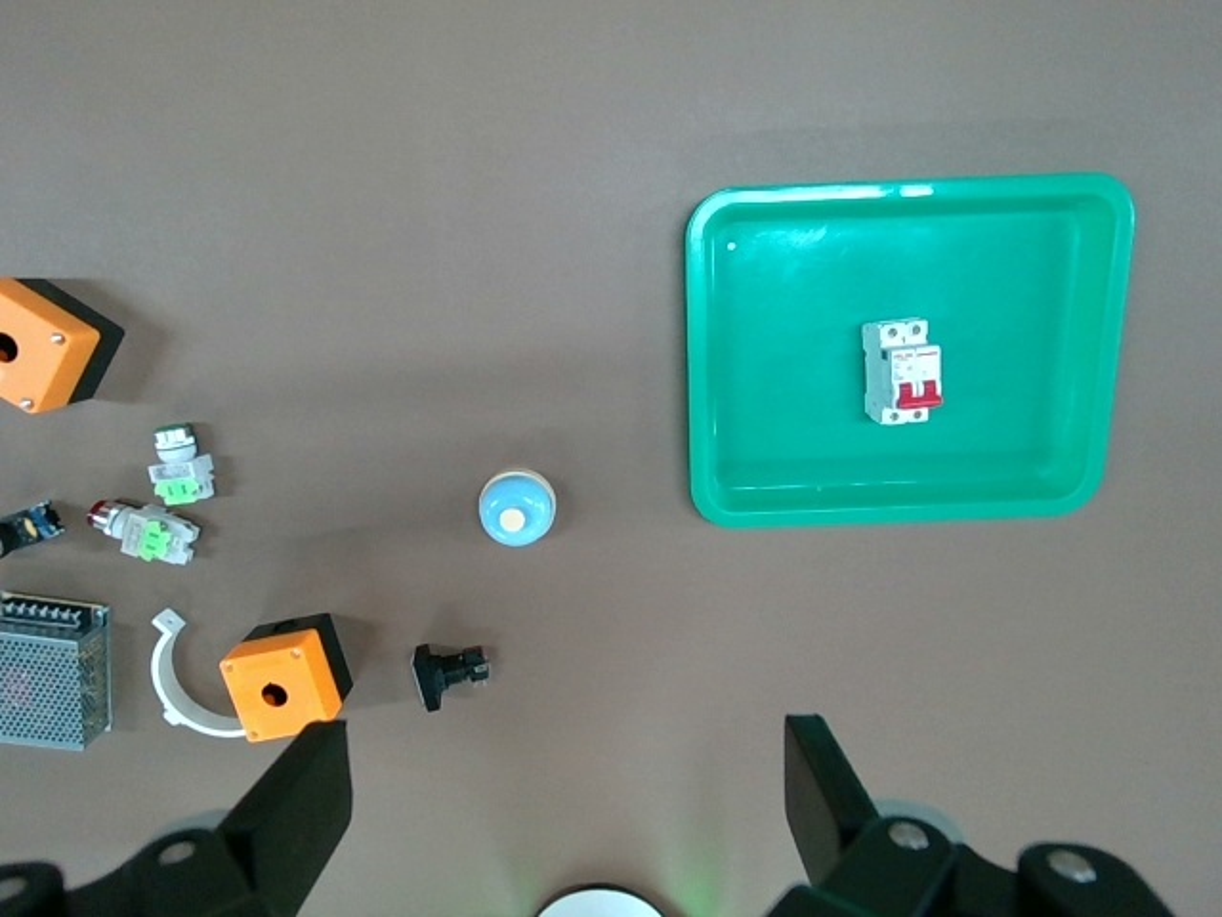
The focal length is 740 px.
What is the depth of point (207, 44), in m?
0.54
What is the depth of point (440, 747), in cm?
69.0
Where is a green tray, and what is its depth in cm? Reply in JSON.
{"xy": [1012, 266], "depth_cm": 57.6}
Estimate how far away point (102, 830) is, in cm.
71.5
